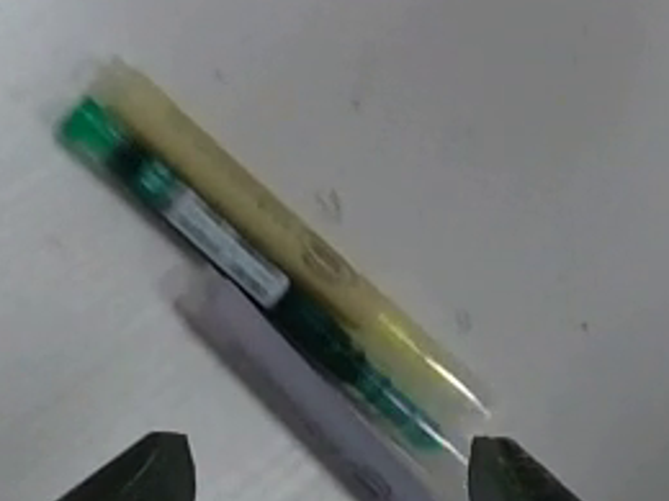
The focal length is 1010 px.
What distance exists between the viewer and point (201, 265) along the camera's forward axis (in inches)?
8.83

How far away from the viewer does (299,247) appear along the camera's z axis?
228 millimetres

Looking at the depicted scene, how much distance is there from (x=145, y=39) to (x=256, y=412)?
0.086 metres

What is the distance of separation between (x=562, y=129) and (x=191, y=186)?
0.360 ft

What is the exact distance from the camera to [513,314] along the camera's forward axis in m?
0.261

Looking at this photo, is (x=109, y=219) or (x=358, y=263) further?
(x=358, y=263)

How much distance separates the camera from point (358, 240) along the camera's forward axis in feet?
0.800

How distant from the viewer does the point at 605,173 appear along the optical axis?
0.926 ft

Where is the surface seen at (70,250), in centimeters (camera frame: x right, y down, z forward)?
(-5.5, 0.0, 21.2)

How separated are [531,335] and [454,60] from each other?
7.4 centimetres

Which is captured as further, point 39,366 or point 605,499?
point 605,499

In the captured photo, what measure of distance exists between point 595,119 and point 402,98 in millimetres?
63

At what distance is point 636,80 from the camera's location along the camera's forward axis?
0.960 ft

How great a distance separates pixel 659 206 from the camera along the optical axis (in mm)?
290

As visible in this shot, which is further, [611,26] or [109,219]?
[611,26]

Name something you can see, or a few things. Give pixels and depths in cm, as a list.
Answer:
- pale lilac-white pen (340,448): 22.9 cm
- green-and-yellow pen (263,271): 22.4 cm

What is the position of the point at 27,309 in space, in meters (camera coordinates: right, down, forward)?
(-0.062, 0.012, 0.206)

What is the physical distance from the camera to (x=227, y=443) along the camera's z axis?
22.1 centimetres
